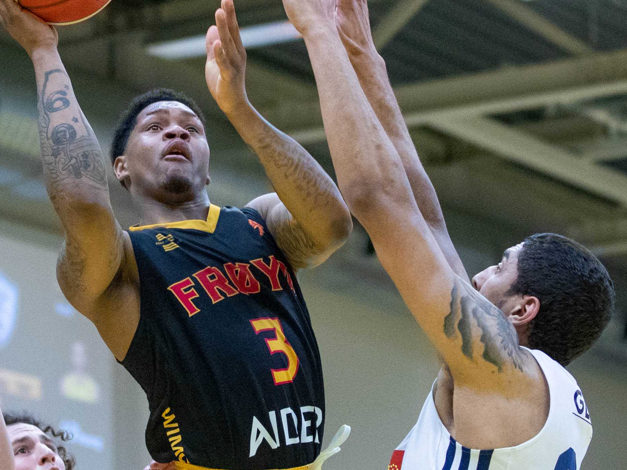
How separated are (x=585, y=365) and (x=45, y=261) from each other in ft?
22.4

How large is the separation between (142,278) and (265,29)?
30.5 ft

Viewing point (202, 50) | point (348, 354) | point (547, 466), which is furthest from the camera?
point (348, 354)

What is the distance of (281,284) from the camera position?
18.0ft

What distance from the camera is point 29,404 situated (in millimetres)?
14979

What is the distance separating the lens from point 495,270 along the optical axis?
16.3 feet

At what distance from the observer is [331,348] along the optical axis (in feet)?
59.9

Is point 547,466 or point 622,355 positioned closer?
point 547,466

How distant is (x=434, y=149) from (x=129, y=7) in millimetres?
4350

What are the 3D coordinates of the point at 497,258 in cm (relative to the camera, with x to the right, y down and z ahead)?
(160, 21, 1855)

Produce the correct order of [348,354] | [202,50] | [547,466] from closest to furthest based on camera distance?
1. [547,466]
2. [202,50]
3. [348,354]

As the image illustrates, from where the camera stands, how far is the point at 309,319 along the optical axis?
5254 mm

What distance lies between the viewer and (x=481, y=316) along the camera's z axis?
15.1 ft

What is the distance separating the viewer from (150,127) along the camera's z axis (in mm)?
5561

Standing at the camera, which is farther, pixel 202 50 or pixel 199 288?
pixel 202 50

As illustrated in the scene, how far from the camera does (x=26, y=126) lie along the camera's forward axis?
1445 centimetres

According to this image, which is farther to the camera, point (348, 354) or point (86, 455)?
point (348, 354)

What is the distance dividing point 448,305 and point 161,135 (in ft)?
4.03

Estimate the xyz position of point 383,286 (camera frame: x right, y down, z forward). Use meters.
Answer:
(0.59, 0.43, 17.86)

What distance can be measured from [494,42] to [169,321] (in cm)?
1235

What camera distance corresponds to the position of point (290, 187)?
5367mm

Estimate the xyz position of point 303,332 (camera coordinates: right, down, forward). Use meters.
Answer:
(-0.03, 0.25, 5.44)

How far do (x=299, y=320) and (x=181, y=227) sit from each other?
1.27 feet
